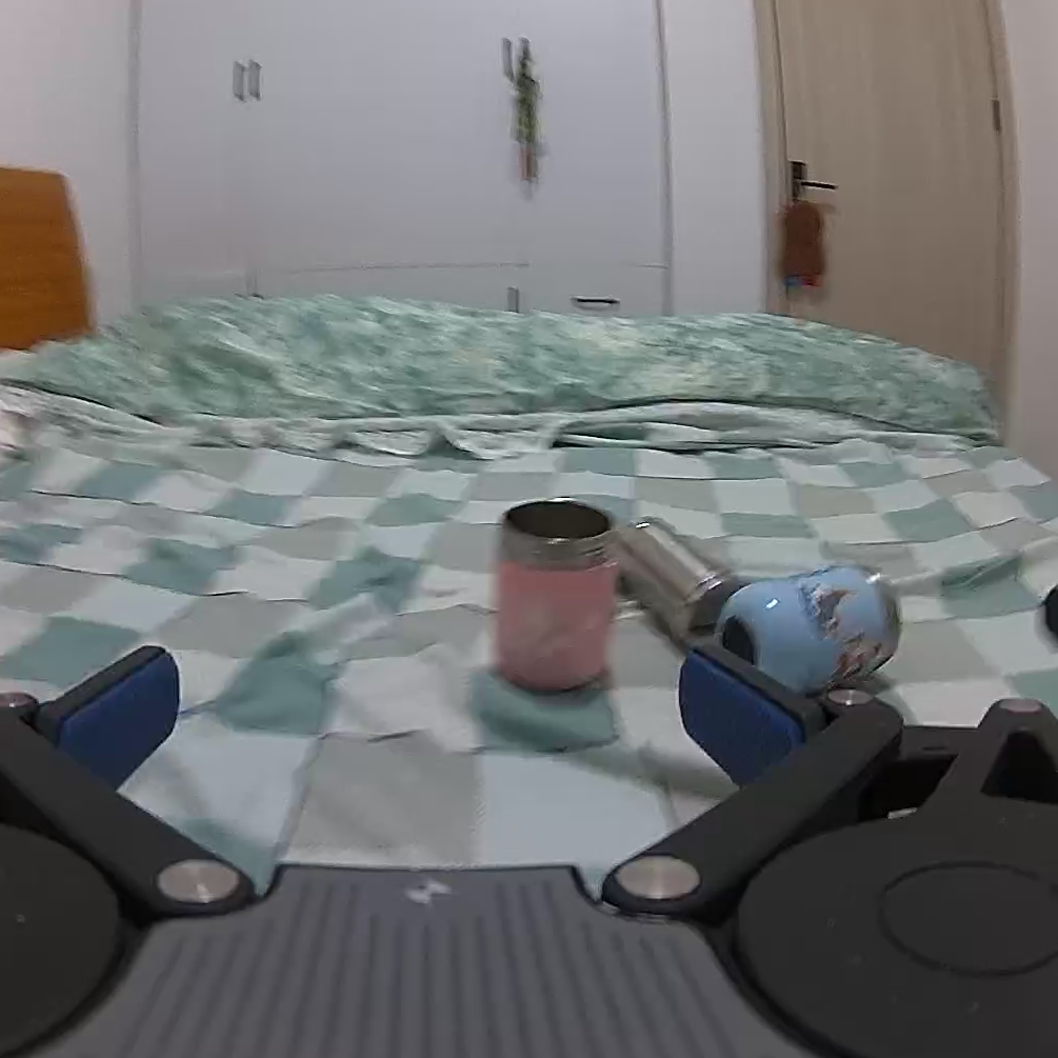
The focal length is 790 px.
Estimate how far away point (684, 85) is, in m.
2.01
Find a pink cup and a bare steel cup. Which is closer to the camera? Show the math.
Pink cup: pixel (557, 599), depth ≈ 47.3 cm
Bare steel cup: pixel (665, 574), depth ≈ 57.9 cm
Compare the depths: 47.3 < 57.9
Answer: pink cup
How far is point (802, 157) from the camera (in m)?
2.00
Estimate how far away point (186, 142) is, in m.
2.30
